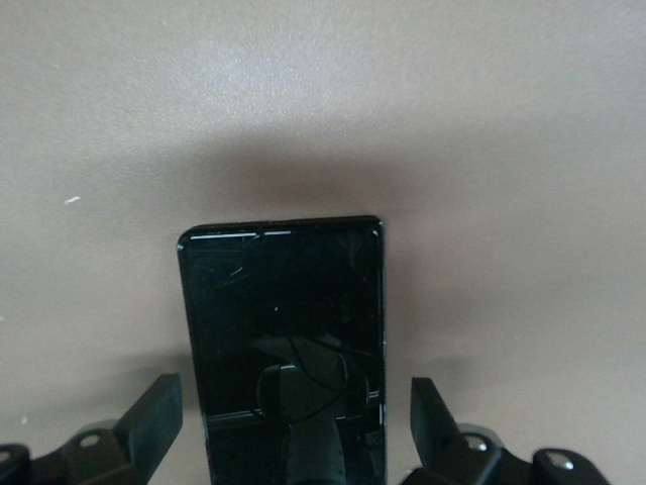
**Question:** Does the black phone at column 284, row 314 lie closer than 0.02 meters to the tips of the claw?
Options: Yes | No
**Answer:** No

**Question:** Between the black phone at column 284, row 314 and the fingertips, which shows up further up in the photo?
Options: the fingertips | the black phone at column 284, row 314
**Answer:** the black phone at column 284, row 314

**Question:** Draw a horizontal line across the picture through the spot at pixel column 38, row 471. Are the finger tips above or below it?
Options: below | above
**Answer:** above

